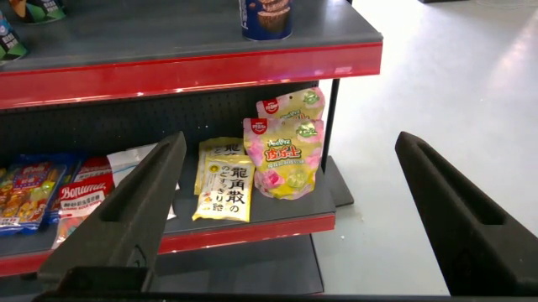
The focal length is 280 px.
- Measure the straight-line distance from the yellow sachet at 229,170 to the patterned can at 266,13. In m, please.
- ~0.464 metres
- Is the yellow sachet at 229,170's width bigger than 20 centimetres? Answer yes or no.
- no
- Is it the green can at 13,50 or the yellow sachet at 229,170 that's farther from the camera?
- the yellow sachet
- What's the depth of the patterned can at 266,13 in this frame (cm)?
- ~32.2 centimetres
